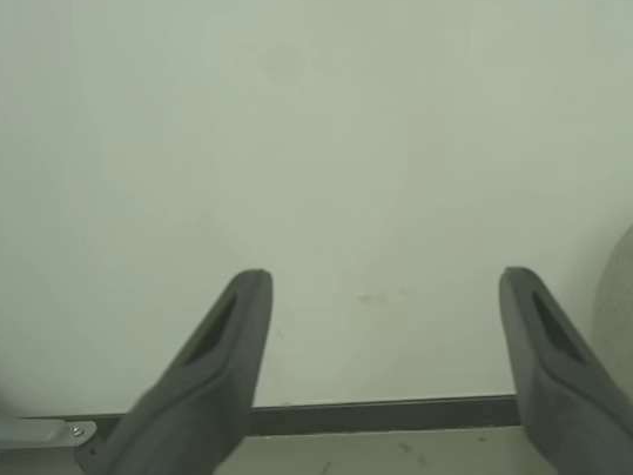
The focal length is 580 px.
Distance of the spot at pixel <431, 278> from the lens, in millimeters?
632 millimeters

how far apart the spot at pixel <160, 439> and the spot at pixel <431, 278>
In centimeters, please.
57.5 centimeters

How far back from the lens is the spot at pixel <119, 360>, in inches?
33.0 inches

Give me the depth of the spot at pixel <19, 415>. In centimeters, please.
96.0 centimeters

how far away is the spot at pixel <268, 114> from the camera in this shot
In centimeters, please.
59.0 centimeters

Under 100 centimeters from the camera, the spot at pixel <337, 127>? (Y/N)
Y

